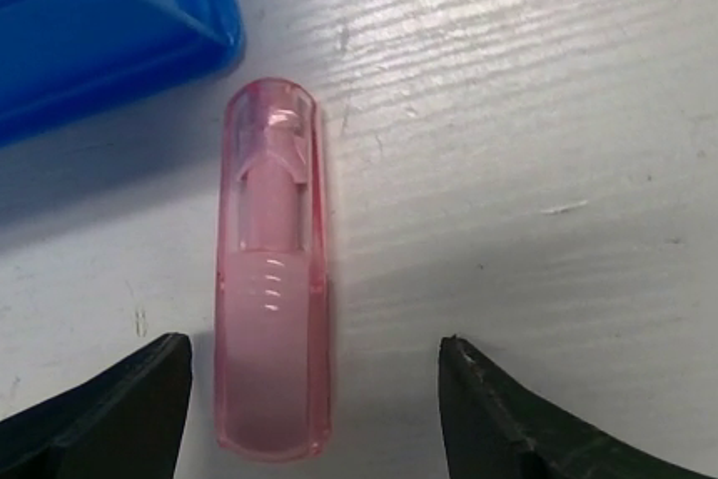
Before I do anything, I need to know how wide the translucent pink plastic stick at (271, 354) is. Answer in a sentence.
To fit around the translucent pink plastic stick at (271, 354), the fingers should spread 2.4 centimeters.
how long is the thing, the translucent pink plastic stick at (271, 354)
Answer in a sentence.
Tip to tip, the translucent pink plastic stick at (271, 354) measures about 8.5 centimeters.
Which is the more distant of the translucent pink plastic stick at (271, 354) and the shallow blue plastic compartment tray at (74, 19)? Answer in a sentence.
From the camera's viewpoint, the farther of the translucent pink plastic stick at (271, 354) and the shallow blue plastic compartment tray at (74, 19) is the translucent pink plastic stick.
